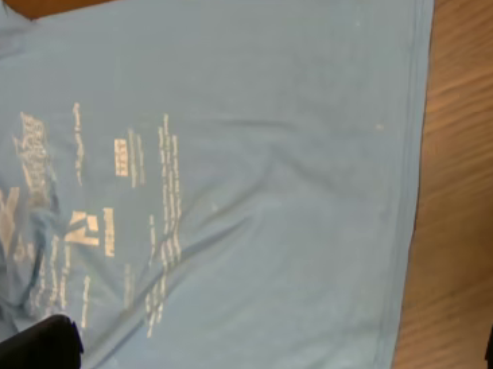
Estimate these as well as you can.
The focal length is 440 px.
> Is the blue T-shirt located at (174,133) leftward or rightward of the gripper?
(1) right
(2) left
2
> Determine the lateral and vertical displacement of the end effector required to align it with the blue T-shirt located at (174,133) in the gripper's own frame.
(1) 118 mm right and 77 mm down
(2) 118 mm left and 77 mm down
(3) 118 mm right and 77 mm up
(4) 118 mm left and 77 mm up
2
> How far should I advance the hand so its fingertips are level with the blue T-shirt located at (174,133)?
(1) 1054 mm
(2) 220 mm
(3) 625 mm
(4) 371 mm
4
